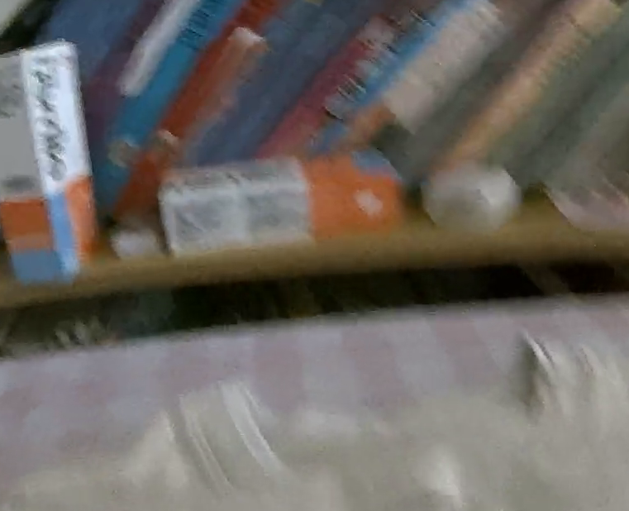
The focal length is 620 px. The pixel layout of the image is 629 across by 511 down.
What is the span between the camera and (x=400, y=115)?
42.9 cm

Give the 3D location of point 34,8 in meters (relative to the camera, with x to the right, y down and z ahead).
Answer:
(-0.191, -0.179, 0.372)

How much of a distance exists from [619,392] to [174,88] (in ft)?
1.077

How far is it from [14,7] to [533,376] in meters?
0.375

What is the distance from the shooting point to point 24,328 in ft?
1.411

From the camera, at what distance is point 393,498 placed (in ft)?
0.788

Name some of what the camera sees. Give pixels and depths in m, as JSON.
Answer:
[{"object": "cream shirt", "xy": [370, 490], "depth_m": 0.245}]

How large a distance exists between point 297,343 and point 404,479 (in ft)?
0.405

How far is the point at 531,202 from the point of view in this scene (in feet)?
1.411

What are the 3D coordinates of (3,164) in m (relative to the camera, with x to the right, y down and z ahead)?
(-0.185, -0.063, 0.338)

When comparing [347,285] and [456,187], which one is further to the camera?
[347,285]

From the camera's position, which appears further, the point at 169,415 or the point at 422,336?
the point at 422,336

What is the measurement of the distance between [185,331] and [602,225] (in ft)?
1.025

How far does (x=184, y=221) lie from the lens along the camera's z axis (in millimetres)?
378

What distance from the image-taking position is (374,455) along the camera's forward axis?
0.264m

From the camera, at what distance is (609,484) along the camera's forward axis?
228mm

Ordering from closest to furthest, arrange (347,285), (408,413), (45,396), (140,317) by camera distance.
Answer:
1. (408,413)
2. (45,396)
3. (140,317)
4. (347,285)

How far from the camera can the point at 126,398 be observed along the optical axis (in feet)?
1.042
